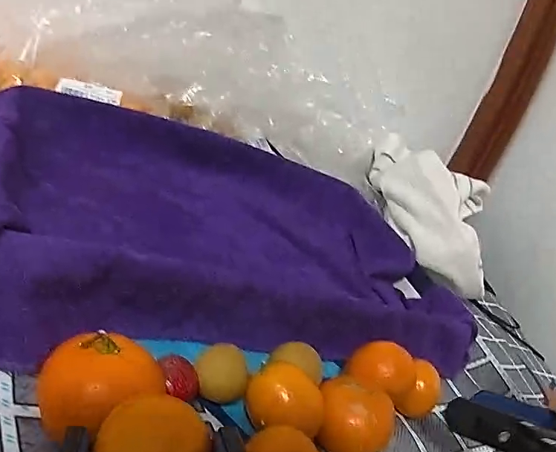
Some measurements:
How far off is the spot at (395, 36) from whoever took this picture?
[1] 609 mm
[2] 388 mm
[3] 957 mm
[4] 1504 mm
1
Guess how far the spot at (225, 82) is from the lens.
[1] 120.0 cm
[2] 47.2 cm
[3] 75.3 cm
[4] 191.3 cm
2
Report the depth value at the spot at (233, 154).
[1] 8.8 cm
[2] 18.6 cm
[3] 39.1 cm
3
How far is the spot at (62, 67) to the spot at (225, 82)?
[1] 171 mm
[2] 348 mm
1
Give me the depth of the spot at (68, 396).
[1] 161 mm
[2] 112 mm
2
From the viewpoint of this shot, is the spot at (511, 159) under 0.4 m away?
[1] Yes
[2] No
2
